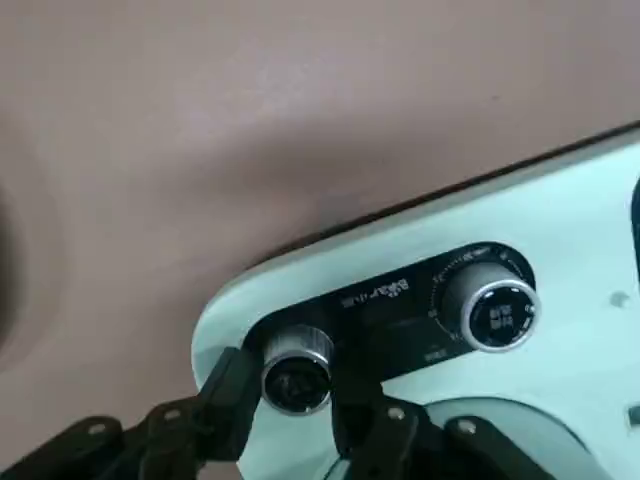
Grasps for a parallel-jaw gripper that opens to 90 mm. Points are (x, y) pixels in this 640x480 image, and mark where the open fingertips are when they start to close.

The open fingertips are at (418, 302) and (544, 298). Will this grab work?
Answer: Yes

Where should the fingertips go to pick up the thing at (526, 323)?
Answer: [[418, 299], [544, 299]]

